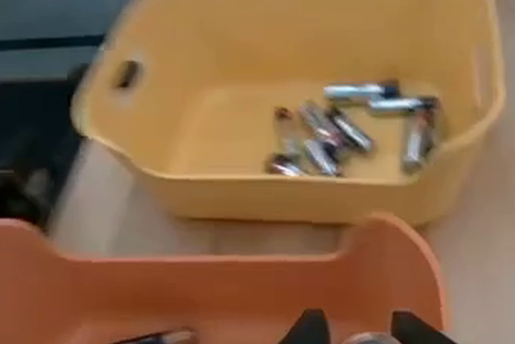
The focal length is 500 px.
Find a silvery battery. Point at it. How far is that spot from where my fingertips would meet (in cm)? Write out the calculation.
Where the fingertips would meet: at (364, 329), depth ~ 10.9 cm
Silvery battery: at (344, 94), depth ~ 31.5 cm
Ahead = object depth - fingertip depth = 31.5 - 10.9 = 20.6 cm
Right of the fingertips ~ 0.7 cm
Down from the fingertips ~ -11.4 cm
Straight-line distance = sqrt(ahead**2 + right**2 + down**2) = sqrt(20.6**2 + 0.7**2 + (-11.4)**2) = 23.6 cm
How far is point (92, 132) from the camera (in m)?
0.227
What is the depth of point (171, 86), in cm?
30.8
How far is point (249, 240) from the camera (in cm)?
27.7
